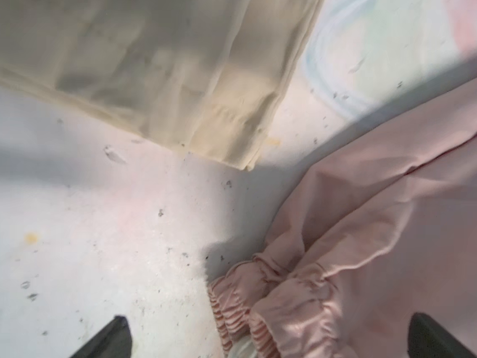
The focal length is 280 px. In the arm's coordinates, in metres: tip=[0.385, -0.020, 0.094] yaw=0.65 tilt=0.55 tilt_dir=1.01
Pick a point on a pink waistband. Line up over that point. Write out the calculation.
Pink waistband: pixel (269, 326)
Where the gripper would land: (196, 224)
Gap right in the image ~ 0.016 m
Gap up in the image ~ -0.027 m
Image right, in the arm's axes = (cos(yaw), sin(yaw)) = (cos(0.65), sin(0.65)) = (0.796, 0.605)
Image up, in the arm's axes = (-sin(yaw), cos(yaw)) = (-0.605, 0.796)
Move = gap right * image right + gap up * image up = 0.016 * (0.796, 0.605) + (-0.027) * (-0.605, 0.796) = (0.029, -0.012) m
Target = tip + move = (0.385, -0.020) + (0.029, -0.012) = (0.414, -0.032) m
Distance to move = sqrt(0.029**2 + (-0.012)**2) = 0.031 m
Lined up before moving (within 0.02 m)? 0.031 >= 0.02, so no
